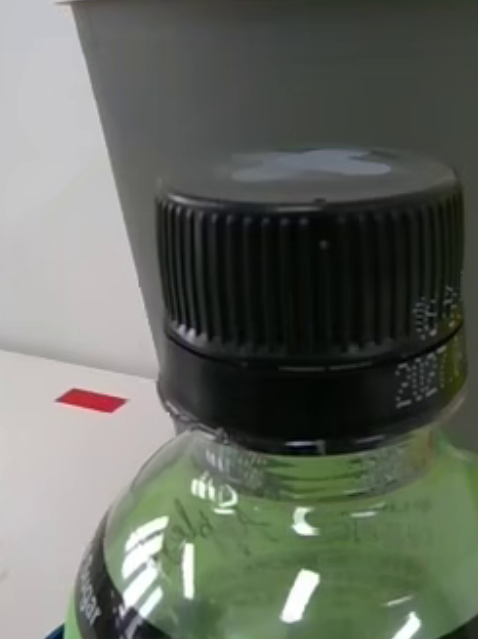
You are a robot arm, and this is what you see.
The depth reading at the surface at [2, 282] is 56.9 cm.
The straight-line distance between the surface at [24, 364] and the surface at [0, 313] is 4.6 cm.
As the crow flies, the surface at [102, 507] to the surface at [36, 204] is 22.4 cm.
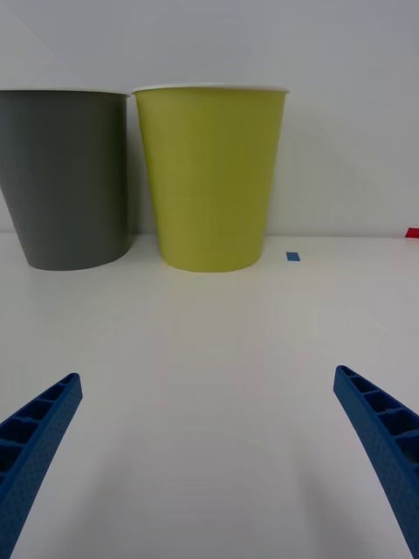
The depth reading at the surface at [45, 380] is 28.5 cm.
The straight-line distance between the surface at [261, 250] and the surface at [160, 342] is 26.5 cm.
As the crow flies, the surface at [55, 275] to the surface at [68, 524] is 35.5 cm.
